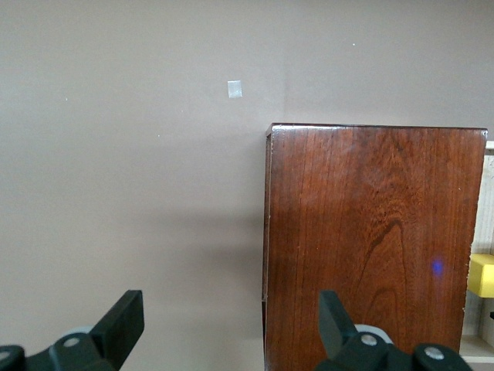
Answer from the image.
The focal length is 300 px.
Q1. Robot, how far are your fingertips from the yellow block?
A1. 0.433 m from the fingertips.

